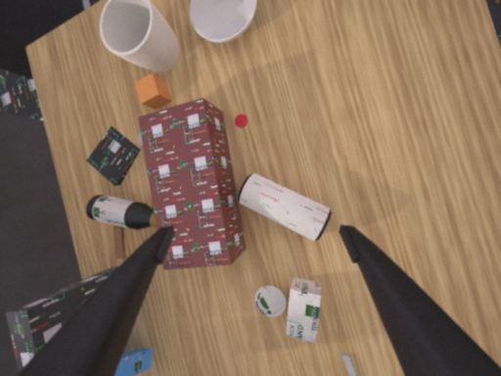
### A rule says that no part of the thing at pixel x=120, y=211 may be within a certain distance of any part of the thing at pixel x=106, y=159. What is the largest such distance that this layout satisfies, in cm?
around 2.1 cm

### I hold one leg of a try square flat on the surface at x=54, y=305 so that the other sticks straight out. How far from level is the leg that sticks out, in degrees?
around 0 deg

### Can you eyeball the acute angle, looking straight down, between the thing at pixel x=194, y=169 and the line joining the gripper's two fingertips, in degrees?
around 81 deg

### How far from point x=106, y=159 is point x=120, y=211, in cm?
around 12.6 cm

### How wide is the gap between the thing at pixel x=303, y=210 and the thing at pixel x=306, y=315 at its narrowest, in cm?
around 7.2 cm

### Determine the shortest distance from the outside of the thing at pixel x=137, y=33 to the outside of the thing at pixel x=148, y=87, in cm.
around 1.1 cm

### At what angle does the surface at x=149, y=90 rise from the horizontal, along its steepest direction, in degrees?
around 0 deg

